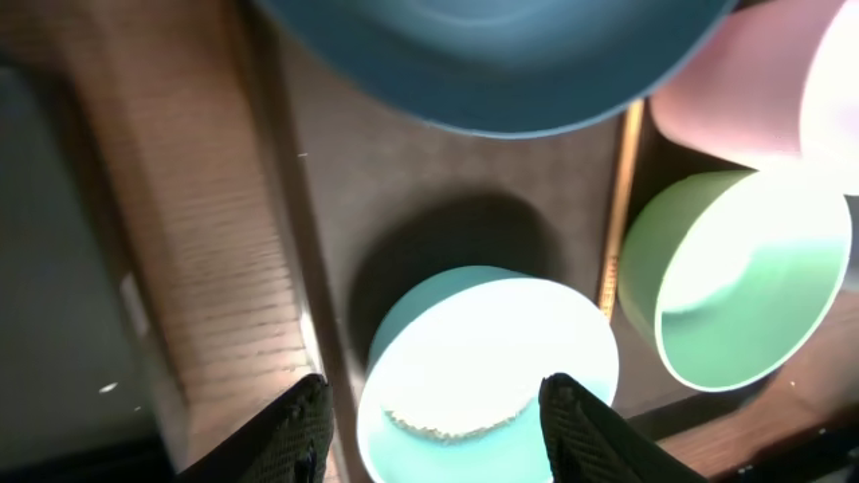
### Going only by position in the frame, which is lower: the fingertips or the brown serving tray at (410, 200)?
The fingertips

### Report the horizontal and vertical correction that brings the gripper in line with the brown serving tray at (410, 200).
Left: 1.0 centimetres / up: 0.2 centimetres

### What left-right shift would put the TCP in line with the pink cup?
Right: 11.9 centimetres

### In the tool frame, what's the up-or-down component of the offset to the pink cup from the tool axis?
Up: 4.8 centimetres

